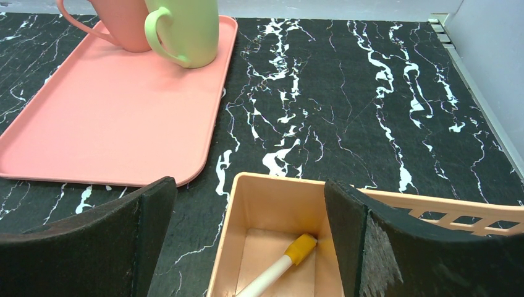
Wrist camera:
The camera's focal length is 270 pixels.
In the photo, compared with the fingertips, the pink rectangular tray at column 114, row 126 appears higher.
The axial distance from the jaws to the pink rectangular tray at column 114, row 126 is 0.13 meters.
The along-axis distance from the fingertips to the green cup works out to 0.22 meters.
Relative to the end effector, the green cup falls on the left.
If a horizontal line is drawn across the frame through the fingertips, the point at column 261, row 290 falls below it.
